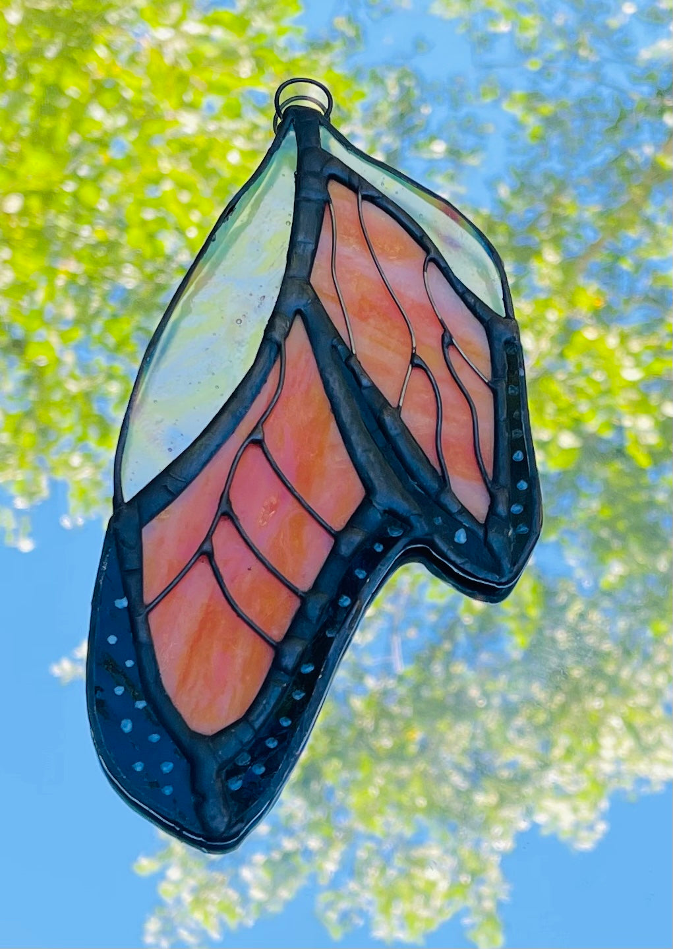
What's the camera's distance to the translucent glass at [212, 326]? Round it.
about 11 in
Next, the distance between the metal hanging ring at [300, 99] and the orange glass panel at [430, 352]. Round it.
about 3 in
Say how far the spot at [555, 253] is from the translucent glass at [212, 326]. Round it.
about 5 in
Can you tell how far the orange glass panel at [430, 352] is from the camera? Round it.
about 11 in
